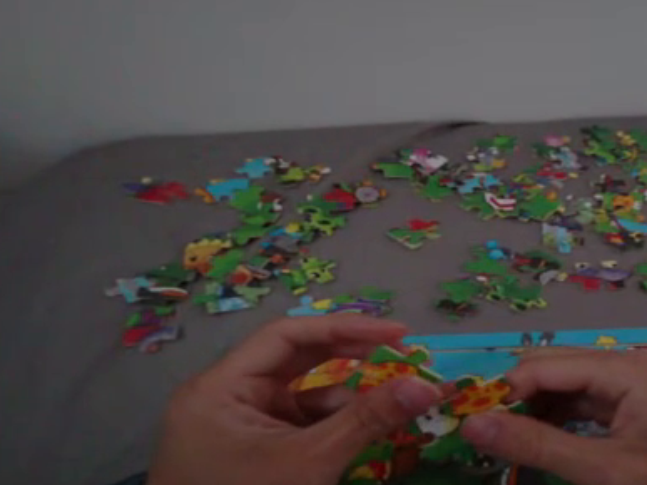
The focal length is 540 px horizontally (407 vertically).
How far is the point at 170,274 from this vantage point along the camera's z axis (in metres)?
0.38

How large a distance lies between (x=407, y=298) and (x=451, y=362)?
0.211 feet

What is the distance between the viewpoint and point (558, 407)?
21.3 cm

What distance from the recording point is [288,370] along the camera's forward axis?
0.694ft

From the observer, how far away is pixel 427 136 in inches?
17.52

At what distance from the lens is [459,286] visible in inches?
12.85

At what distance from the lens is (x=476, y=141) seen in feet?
1.42

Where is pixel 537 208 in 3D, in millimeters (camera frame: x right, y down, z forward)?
(149, -35, 363)

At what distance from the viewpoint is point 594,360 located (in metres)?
0.17

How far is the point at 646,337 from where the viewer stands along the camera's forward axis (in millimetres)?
270

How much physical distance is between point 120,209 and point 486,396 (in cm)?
32.0

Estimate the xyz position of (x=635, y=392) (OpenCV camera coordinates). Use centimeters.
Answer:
(10.2, 6.8, 15.6)

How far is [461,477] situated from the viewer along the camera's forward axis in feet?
0.77

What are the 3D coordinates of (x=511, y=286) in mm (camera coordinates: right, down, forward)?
(114, 36, 317)
